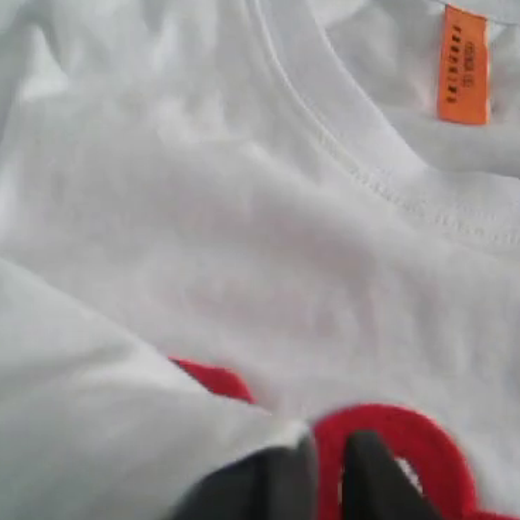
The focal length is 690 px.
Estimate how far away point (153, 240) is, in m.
0.179
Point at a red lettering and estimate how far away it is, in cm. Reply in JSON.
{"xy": [428, 452], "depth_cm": 15.6}
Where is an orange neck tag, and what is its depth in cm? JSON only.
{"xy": [464, 64], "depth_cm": 21.5}
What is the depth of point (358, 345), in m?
0.168
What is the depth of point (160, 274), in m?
0.175
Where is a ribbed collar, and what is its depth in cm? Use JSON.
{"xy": [500, 197], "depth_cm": 18.9}
